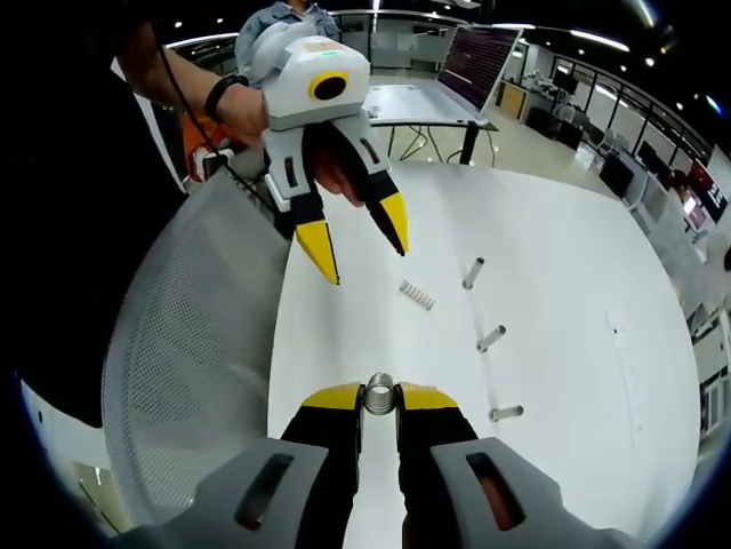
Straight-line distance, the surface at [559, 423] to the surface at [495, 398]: 11.5 centimeters.
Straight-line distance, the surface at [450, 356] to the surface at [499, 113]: 512.6 centimeters.
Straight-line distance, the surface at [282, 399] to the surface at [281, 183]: 22.7 centimeters.
